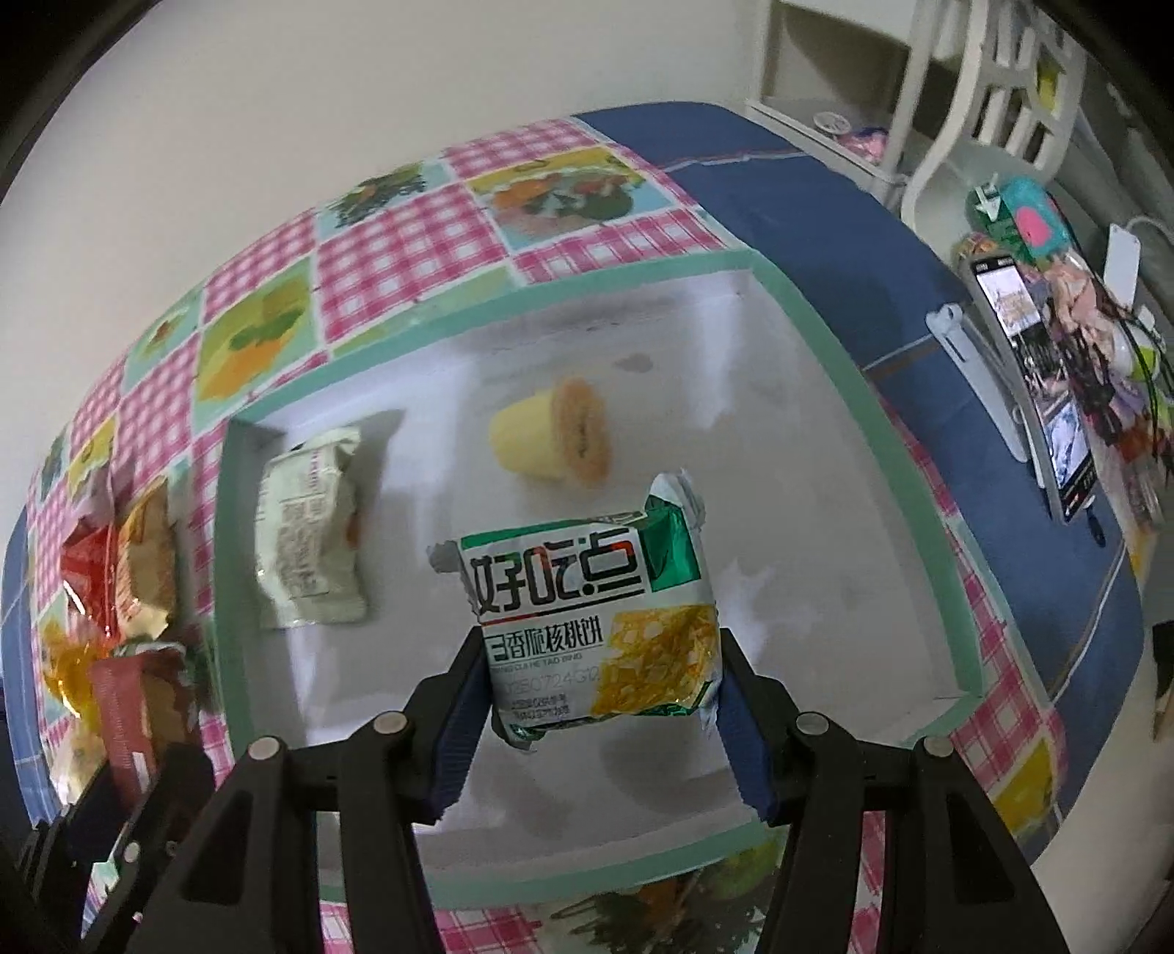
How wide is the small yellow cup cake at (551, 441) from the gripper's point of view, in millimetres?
It measures about 44 millimetres.
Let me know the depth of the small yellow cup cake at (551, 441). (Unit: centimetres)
Estimated at 15.2 centimetres.
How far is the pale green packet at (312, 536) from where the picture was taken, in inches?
The camera is 6.3 inches from the pale green packet at (312, 536).
